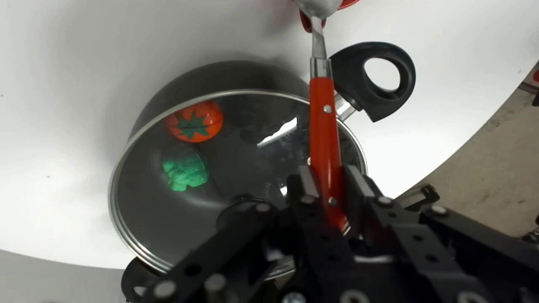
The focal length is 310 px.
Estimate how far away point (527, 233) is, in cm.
235.6
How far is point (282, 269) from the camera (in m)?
0.37
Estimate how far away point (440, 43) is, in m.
0.36
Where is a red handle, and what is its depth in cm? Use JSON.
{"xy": [324, 148], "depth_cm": 16.8}
